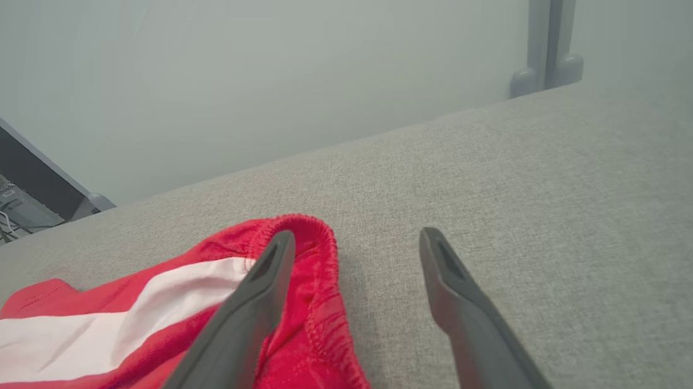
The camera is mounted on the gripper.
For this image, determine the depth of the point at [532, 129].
21.8cm.
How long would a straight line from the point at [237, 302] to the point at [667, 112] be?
27.5cm.
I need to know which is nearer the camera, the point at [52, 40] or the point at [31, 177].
The point at [52, 40].
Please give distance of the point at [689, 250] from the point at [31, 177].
141.3cm.
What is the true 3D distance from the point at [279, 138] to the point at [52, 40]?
37.0cm.
